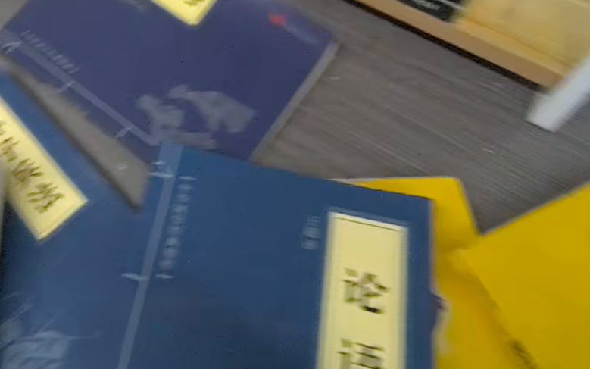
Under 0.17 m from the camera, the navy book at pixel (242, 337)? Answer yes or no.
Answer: No.
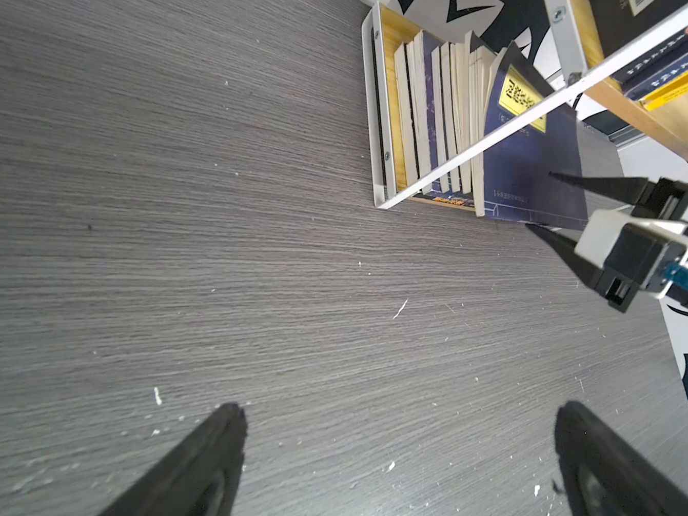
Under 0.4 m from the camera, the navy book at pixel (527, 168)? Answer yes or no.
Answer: Yes.
